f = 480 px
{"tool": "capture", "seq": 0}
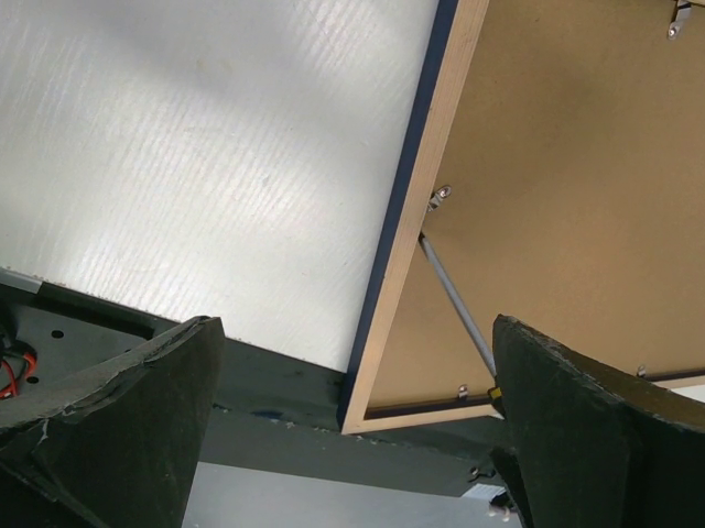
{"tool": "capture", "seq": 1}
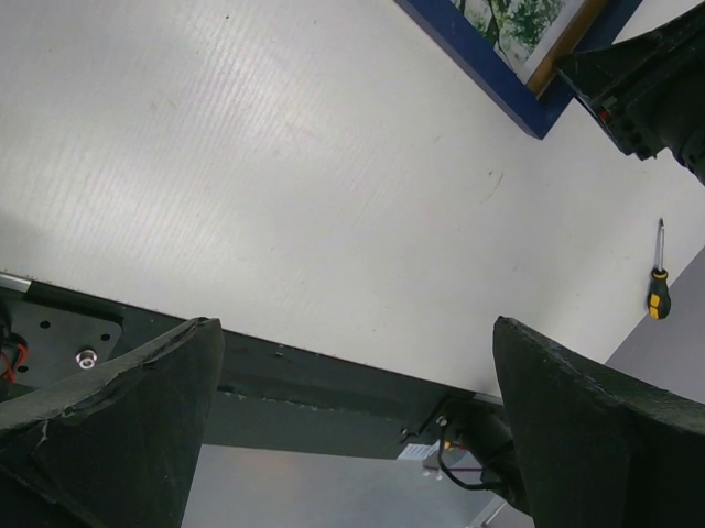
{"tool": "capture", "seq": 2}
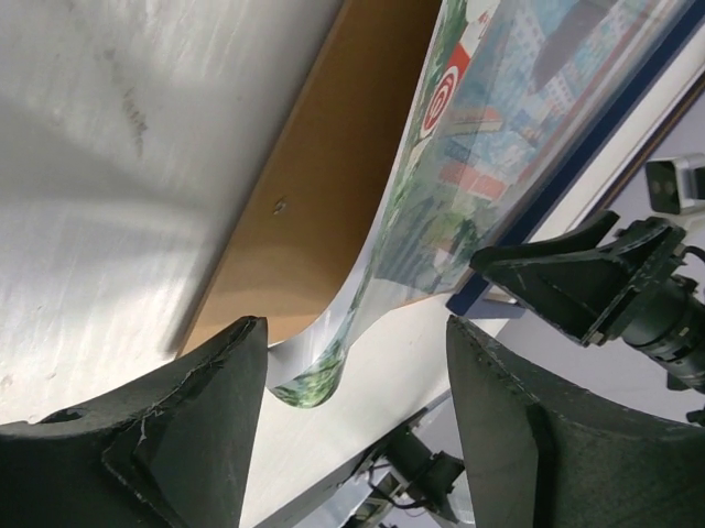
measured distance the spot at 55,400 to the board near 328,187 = 4 inches
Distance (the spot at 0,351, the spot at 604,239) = 15 inches
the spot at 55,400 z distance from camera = 6 inches
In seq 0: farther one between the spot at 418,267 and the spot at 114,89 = the spot at 418,267
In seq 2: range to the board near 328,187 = 7 inches
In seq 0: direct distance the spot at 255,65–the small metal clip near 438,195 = 5 inches
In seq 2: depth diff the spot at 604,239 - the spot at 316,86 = 9 inches
